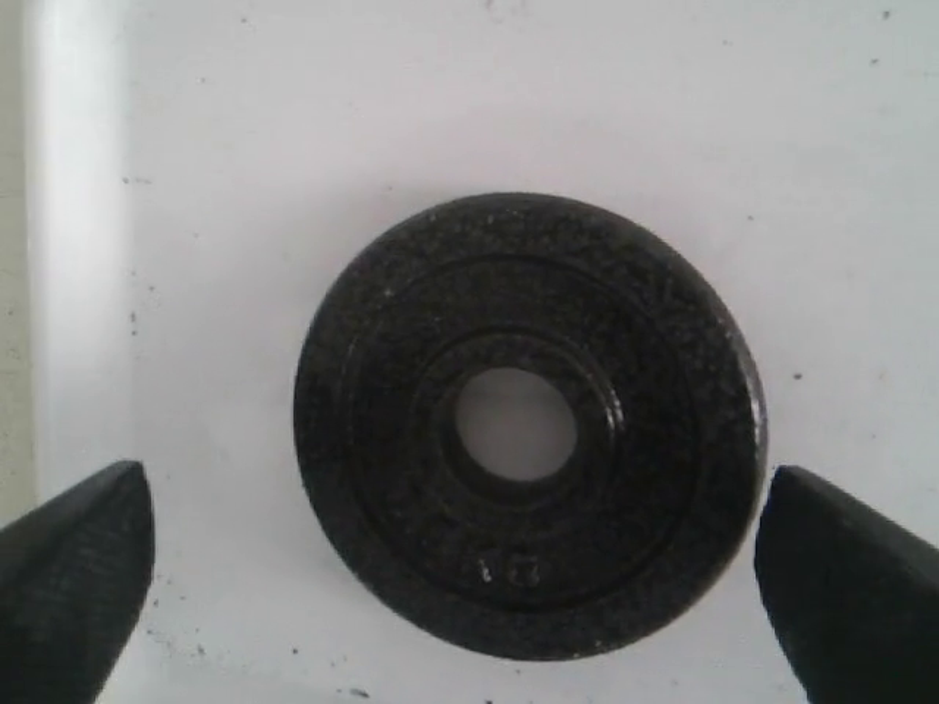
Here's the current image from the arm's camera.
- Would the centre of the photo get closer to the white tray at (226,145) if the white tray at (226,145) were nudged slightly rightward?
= yes
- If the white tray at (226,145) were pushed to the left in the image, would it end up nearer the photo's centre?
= no
